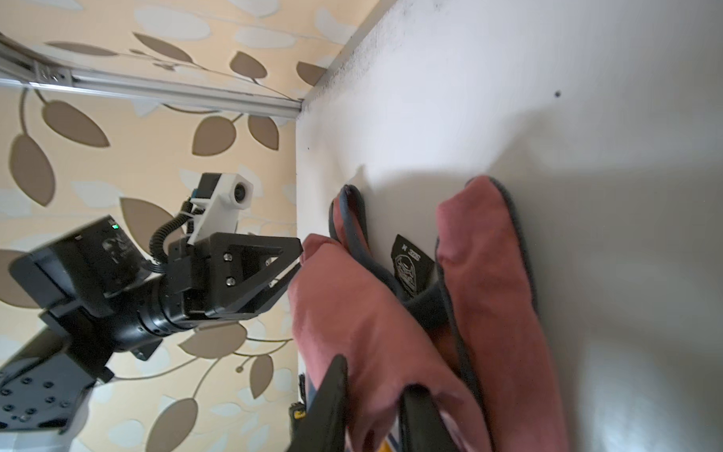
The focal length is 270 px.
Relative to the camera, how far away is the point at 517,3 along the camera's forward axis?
9.4cm

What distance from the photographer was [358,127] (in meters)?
0.242

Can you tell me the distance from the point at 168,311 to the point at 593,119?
340 mm

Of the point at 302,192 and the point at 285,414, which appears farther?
the point at 285,414

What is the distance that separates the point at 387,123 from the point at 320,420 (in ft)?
0.567

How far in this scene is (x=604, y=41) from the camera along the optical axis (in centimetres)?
7.1

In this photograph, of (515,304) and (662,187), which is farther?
(515,304)

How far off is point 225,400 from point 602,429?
2.658 feet

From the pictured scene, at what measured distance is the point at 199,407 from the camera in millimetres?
664

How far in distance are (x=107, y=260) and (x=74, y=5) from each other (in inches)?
9.40

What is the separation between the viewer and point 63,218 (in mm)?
516

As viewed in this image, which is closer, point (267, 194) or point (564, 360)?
point (564, 360)

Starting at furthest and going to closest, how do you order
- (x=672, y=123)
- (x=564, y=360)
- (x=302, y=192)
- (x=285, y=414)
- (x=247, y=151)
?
(x=285, y=414) → (x=247, y=151) → (x=302, y=192) → (x=564, y=360) → (x=672, y=123)

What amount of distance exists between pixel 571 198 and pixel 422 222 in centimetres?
8.1

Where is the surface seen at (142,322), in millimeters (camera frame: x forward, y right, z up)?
(280, -220, -91)

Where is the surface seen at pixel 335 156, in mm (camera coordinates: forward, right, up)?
(308, -29, 77)

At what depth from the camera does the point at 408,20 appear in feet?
0.529

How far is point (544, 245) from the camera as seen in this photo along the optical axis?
0.301 ft

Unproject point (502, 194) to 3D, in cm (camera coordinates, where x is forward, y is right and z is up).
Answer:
(10.2, 5.6, 1.2)

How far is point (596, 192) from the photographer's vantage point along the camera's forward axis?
0.076 meters

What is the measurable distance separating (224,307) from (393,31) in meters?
0.255

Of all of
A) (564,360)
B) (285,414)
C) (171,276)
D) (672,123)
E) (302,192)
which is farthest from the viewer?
(285,414)

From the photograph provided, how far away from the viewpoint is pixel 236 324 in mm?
668
